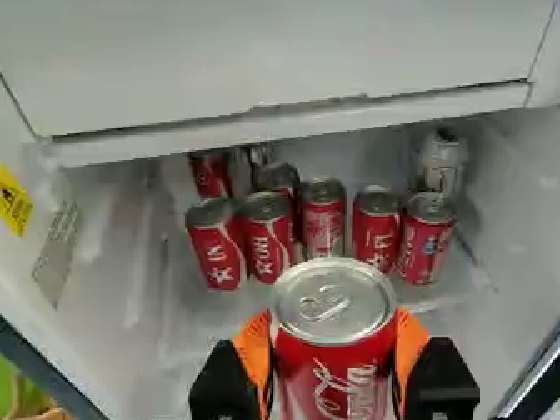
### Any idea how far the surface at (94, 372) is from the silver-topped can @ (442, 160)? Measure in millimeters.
375 mm

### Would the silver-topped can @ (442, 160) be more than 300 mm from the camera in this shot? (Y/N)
Y

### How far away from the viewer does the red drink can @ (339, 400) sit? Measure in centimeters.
16.3 cm

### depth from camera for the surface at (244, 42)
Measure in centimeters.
23.2 cm

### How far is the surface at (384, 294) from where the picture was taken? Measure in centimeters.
16.9 cm

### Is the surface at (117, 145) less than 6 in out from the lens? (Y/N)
N

